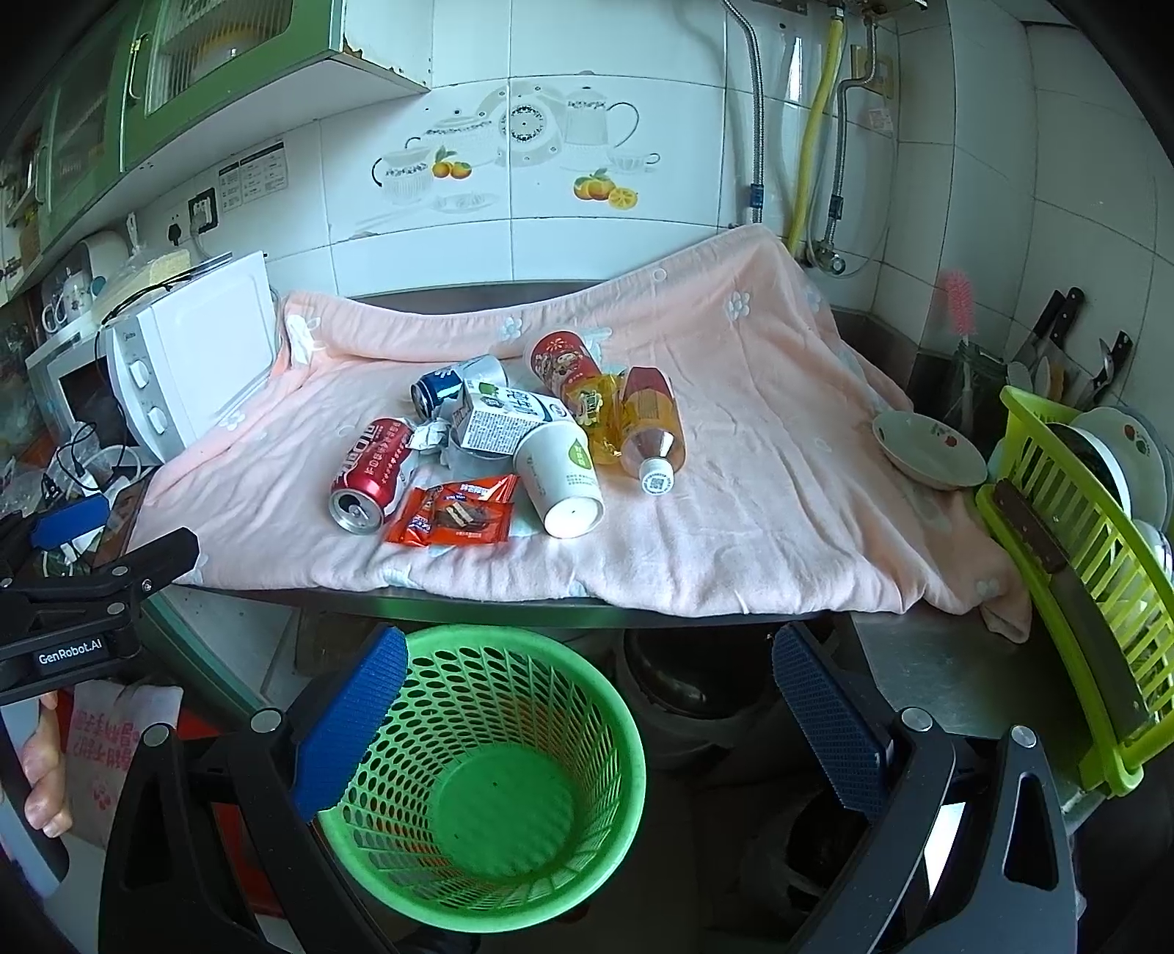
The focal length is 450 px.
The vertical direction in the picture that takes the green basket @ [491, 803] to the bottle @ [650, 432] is up.
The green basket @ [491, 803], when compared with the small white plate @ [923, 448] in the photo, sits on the left.
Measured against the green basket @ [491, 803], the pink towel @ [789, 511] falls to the right in the image.
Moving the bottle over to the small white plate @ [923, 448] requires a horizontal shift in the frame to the right.
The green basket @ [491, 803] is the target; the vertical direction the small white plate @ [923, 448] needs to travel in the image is down.
